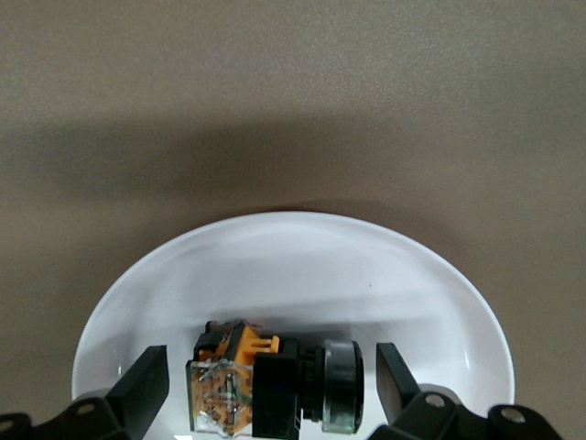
Figure out whether the white plate at 293,266 lies left or right of the hand. Answer in JSON.
=> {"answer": "right"}
Looking at this frame, how far are the fingertips from the orange switch at 265,390? [centimeters] Answer in JSON.
=> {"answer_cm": 3.4}
in gripper frame, up/down to the white plate at 293,266? [centimeters] Answer in JSON. Use signs: + is up.
=> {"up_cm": 4.3}
